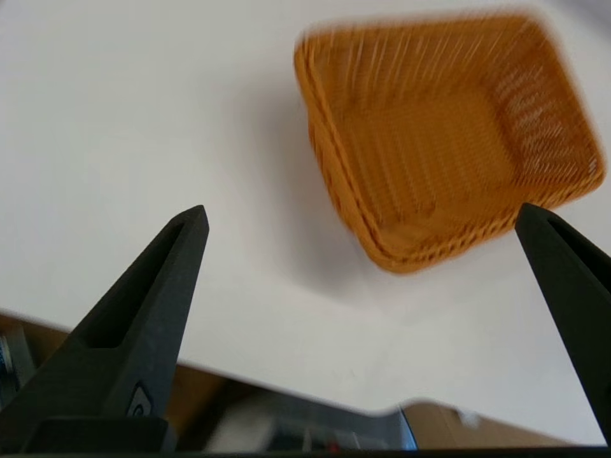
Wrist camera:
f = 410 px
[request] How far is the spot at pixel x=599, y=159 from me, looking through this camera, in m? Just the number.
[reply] 0.363
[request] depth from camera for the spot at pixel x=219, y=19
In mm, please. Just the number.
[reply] 353
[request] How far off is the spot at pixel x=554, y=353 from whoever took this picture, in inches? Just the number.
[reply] 16.7
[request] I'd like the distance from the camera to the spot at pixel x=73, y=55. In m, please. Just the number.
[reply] 0.313
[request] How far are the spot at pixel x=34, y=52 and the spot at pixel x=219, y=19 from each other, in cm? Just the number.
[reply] 13.8
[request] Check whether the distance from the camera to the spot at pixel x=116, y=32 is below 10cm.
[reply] No.
